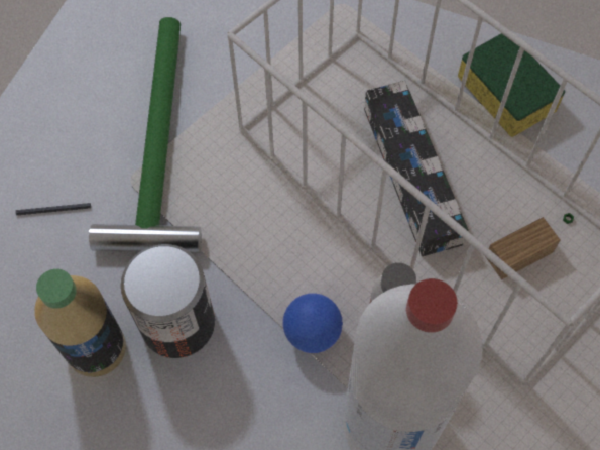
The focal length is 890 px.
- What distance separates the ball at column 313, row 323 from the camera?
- 81.7 centimetres
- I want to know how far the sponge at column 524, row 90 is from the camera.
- 94.8 centimetres
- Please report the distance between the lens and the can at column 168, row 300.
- 77.1 centimetres
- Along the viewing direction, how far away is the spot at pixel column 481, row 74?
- 95.8 centimetres
